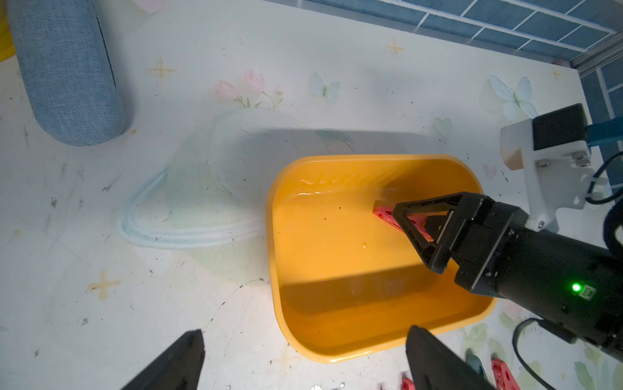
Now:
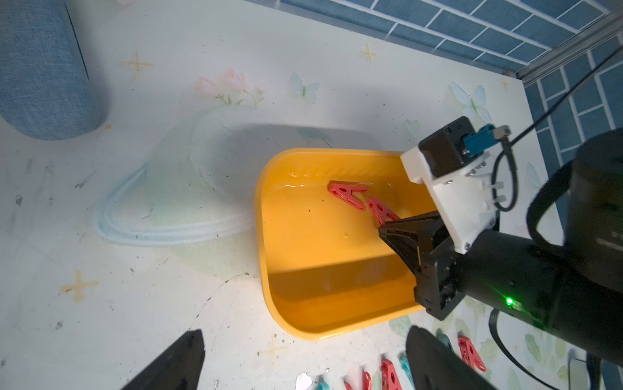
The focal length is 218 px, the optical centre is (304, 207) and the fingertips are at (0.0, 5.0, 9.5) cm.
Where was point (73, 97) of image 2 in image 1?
[100, 104]
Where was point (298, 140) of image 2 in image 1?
[317, 142]
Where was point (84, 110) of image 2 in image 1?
[110, 117]
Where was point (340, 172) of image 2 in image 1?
[359, 178]
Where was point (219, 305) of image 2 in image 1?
[233, 310]
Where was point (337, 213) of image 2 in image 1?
[355, 221]
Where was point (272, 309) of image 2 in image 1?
[282, 325]
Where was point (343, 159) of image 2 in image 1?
[363, 165]
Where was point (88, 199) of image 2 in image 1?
[113, 202]
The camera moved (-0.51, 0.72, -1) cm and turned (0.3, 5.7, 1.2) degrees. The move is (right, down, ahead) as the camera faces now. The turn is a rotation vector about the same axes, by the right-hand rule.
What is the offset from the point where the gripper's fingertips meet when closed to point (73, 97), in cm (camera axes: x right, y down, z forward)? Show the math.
In image 1: (100, 104)
Lens distortion: small
With the camera's turn undone = (100, 104) rotated by (-0.3, -5.7, -1.2) degrees = (53, 99)
Shift in x = 53 - 73 = -20 px
Pixels from centre = 53 - 304 = -251 px
Depth = (focal length * move right - pixels from centre * move ahead) / shift = (218 * (-0.51) - (-251) * (-1)) / (-20) = (-111.18 - 251) / (-20) = -362.18 / (-20) = 18.1 cm
Right of the camera ≈ -19.2 cm
Down from the camera ≈ -8.6 cm
From the fingertips = (right, down, depth) - fingertips = (-19.2, -8.6, 18.1) - (0.0, 5.0, 9.5) = (-19.2, -13.6, 8.6) cm
Would the fingertips close on that exact spot? no
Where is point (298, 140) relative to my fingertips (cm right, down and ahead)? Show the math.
In image 1: (317, 142)
Lens distortion: small
With the camera's turn undone = (317, 142) rotated by (-0.3, -5.7, -1.2) degrees = (294, 143)
Shift in x = 294 - 298 = -4 px, too small to triangulate
Estimated depth ≈ 28.7 cm
Right of the camera ≈ -0.9 cm
Down from the camera ≈ -8.2 cm
From the fingertips = (right, down, depth) - fingertips = (-0.9, -8.2, 28.7) - (0.0, 5.0, 9.5) = (-0.9, -13.2, 19.2) cm
Would the fingertips close on that exact spot? no
